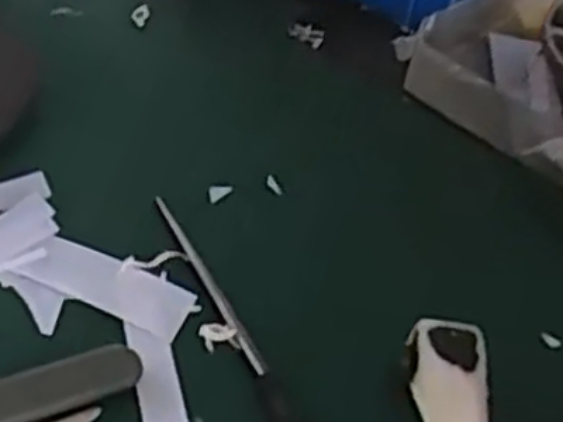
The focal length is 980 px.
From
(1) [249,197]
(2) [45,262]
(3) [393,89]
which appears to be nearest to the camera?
(2) [45,262]

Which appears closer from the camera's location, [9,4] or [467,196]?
[467,196]

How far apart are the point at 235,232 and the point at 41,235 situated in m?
0.117

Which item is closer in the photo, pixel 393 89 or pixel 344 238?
pixel 344 238

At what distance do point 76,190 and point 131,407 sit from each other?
147mm

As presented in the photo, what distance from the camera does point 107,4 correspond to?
2.224ft

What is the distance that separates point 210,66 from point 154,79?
0.133 feet

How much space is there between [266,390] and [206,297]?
0.217ft

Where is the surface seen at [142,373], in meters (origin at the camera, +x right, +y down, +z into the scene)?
(-0.066, 0.077, 0.466)

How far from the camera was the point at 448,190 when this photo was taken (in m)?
0.604

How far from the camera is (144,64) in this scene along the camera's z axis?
2.119 ft

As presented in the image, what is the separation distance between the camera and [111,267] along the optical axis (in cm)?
51.0

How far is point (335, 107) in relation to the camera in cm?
63.3

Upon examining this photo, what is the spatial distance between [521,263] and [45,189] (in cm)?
26.6

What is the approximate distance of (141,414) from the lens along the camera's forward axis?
1.479ft

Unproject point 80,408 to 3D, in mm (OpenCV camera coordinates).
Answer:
(-91, 90, 444)

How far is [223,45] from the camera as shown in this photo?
66.6 cm

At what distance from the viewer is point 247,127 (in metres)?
0.611

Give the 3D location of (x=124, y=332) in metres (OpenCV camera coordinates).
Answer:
(-0.078, 0.060, 0.485)

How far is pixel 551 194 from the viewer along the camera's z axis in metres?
0.606

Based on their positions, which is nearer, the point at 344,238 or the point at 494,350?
the point at 494,350

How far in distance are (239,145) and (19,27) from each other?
19.7 cm

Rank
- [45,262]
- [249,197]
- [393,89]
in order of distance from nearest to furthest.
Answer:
[45,262]
[249,197]
[393,89]
